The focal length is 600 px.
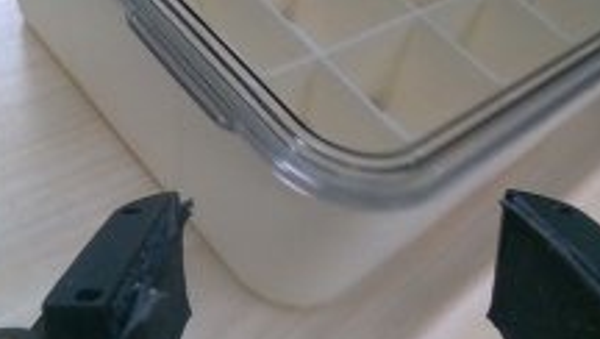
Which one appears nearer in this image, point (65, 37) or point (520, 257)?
point (520, 257)

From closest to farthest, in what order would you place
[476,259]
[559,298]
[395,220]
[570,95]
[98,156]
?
[559,298] → [395,220] → [570,95] → [98,156] → [476,259]

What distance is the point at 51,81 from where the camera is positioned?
229mm

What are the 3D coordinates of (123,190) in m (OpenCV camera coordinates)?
(-0.062, 0.007, 0.210)

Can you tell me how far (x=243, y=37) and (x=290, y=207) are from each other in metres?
0.100

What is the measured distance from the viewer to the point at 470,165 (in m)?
0.155

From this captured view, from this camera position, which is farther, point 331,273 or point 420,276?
point 420,276

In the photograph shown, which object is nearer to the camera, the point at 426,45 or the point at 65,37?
the point at 65,37

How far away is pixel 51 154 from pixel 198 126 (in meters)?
0.072

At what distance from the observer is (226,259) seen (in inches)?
7.72

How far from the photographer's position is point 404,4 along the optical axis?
9.55 inches

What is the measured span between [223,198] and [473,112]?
0.074 meters

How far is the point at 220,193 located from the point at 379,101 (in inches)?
4.51

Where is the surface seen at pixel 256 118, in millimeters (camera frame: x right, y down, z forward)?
(-10, -12, 141)

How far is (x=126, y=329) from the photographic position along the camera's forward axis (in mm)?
71

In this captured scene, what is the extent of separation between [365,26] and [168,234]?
0.190 m

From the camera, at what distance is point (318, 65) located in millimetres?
208

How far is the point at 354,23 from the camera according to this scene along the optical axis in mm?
264

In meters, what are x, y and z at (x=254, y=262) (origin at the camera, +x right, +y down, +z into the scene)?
(-0.014, 0.029, 0.184)

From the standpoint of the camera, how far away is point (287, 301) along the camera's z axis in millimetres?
194

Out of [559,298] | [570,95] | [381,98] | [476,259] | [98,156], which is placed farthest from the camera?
[381,98]

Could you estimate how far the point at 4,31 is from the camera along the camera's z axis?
9.40 inches

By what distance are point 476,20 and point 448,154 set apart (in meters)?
0.151
